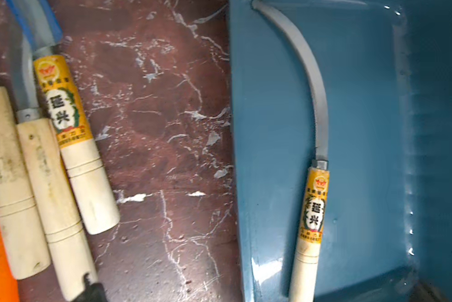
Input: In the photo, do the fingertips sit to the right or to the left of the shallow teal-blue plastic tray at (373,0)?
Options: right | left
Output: left
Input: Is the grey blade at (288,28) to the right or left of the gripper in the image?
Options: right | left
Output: right
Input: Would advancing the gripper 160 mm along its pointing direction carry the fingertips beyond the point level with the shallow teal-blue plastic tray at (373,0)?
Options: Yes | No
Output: No
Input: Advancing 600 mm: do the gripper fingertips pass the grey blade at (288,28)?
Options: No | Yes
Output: Yes
